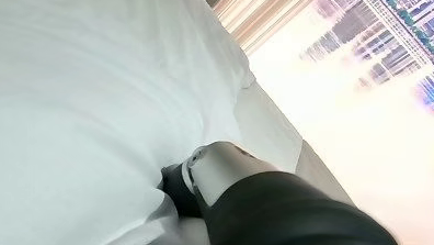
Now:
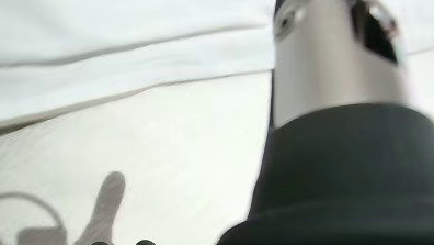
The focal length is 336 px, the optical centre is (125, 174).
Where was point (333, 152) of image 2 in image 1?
on the gripper
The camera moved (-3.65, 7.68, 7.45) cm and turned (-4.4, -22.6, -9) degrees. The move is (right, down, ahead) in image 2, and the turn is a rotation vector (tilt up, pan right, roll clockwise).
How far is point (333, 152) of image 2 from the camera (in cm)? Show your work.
Match in image 1: it moves with the camera, so can't triangulate
Depth ~ 5.4 cm
